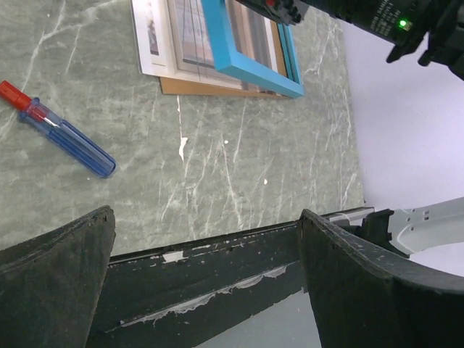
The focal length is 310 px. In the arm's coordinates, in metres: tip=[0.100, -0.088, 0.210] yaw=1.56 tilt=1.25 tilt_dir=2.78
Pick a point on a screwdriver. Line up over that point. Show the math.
Screwdriver: pixel (37, 115)
Going straight down, the gripper lands at: (53, 224)
Error right in the picture ≈ -0.031 m
Error up in the picture ≈ 0.092 m
Picture right, in the arm's axes = (cos(yaw), sin(yaw)) = (cos(1.56), sin(1.56)) = (0.011, 1.000)
Picture up, in the arm's axes = (-sin(yaw), cos(yaw)) = (-1.000, 0.011)
Move = error right · picture right + error up · picture up = -0.031 · (0.011, 1.000) + 0.092 · (-1.000, 0.011) = (-0.092, -0.030) m
Target = tip + move = (0.100, -0.088) + (-0.092, -0.030) = (0.008, -0.118) m
Length of the move = √((-0.092)² + (-0.030)²) = 0.097 m
Lined up to begin with (within 0.02 m)? 0.097 ≥ 0.02, so no
